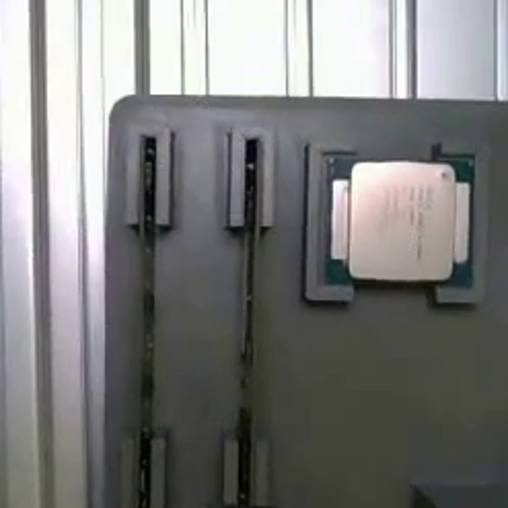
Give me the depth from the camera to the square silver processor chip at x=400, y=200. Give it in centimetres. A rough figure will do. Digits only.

29

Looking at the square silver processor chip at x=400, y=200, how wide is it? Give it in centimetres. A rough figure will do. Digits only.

4

